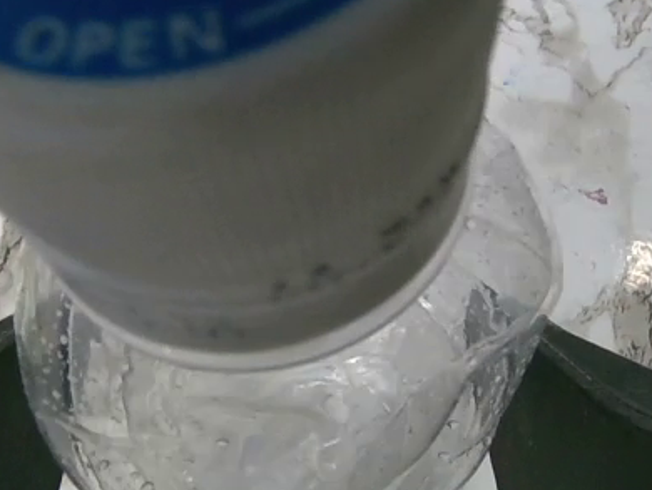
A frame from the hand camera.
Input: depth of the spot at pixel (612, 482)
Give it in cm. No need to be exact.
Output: 8
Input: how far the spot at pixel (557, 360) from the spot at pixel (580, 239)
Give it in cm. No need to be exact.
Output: 16
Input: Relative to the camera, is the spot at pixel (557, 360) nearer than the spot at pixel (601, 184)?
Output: Yes.
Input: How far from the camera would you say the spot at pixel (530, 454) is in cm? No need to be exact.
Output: 11
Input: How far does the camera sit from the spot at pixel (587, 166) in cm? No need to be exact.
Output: 26
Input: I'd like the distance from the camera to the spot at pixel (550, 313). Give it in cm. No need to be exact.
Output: 24
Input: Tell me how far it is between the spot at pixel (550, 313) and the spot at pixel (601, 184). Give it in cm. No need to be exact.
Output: 6
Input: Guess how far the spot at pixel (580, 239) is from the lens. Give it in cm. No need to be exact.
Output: 25
